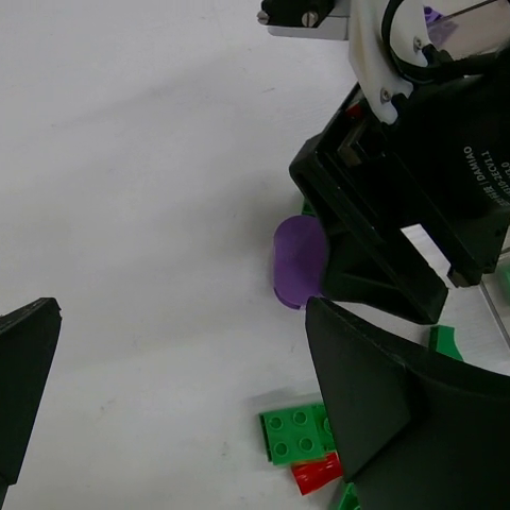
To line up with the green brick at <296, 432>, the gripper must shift right.
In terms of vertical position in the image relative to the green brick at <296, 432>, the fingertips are further up.
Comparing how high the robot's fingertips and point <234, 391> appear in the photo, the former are higher.
